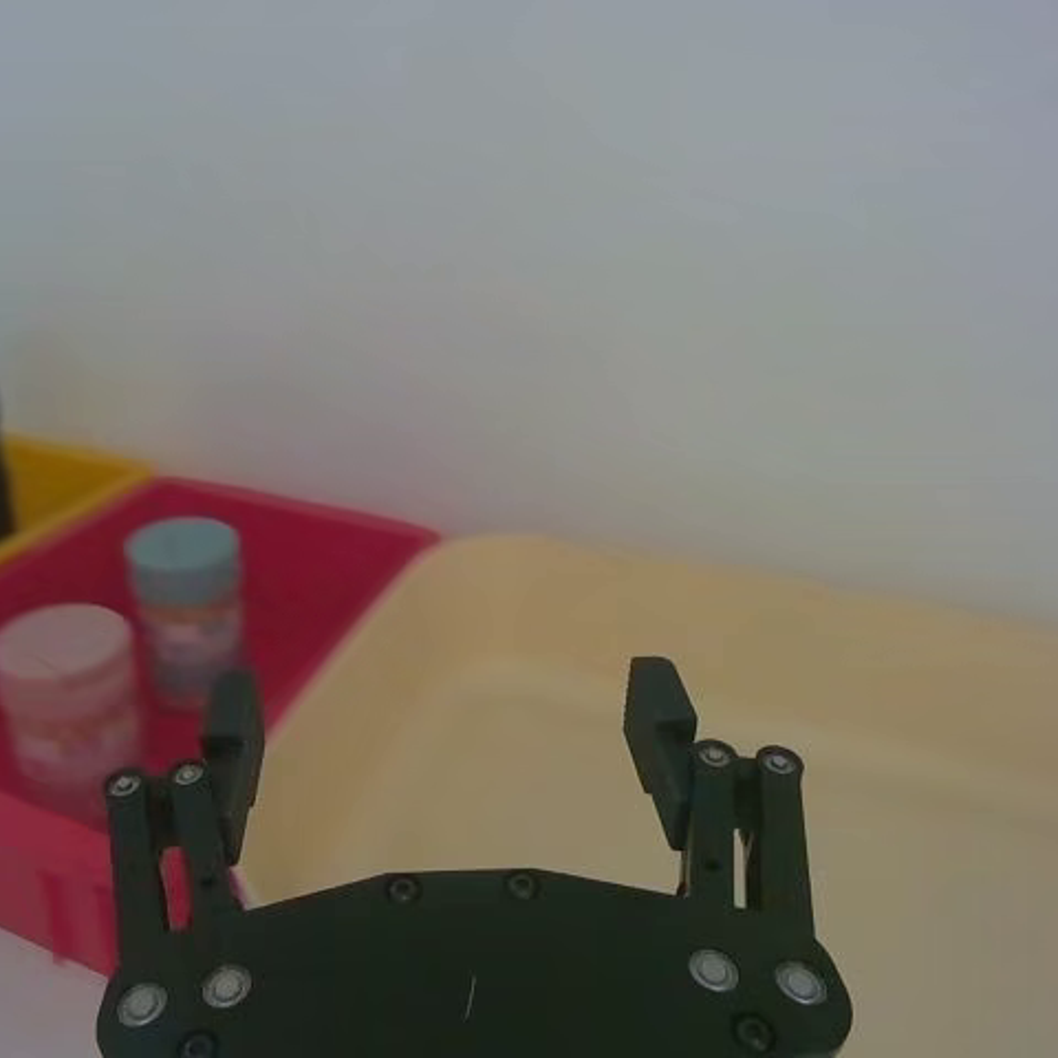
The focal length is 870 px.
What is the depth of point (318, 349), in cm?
46.1
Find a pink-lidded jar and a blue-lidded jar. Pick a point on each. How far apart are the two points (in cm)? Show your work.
Pink-lidded jar: at (60, 660), depth ≈ 30.6 cm
Blue-lidded jar: at (188, 571), depth ≈ 37.0 cm
Gap in the image plane ≈ 4.1 cm
Depth gap = 37.0 - 30.6 = 6.4 cm
Straight-line distance = √(gap in the image plane² + depth gap²) = √(4.1² + 6.4²) = 7.6 cm
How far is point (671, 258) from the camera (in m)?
0.369
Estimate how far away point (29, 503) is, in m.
0.529
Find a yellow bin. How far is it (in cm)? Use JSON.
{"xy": [60, 483], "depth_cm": 51.6}
